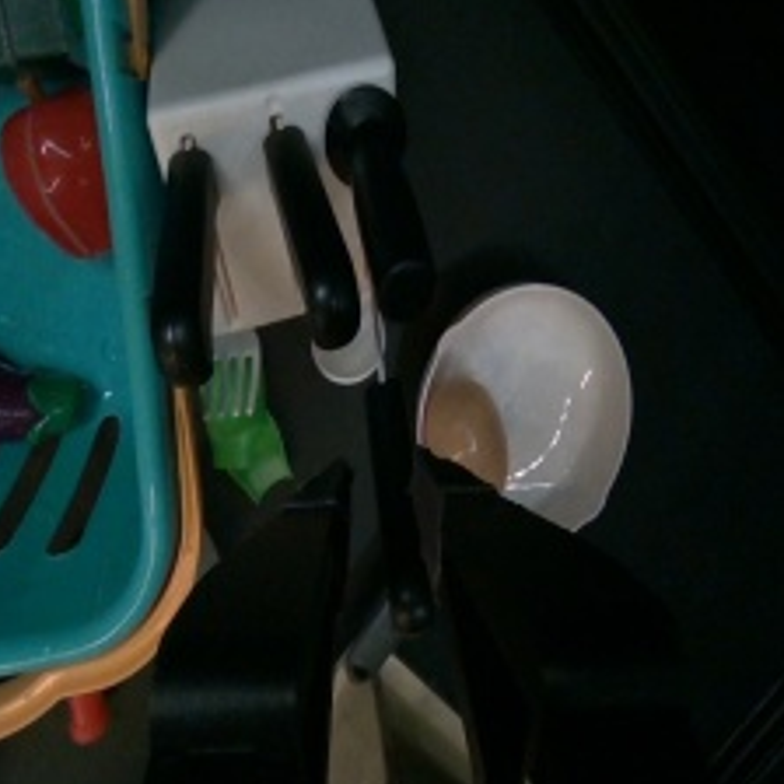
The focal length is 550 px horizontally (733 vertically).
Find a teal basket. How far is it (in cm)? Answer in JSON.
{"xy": [22, 558], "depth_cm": 22.0}
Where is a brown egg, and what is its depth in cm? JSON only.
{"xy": [463, 428], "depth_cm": 27.7}
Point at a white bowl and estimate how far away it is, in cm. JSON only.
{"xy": [551, 365], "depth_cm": 29.5}
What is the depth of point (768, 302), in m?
0.308
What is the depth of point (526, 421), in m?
0.304
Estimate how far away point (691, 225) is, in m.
0.301
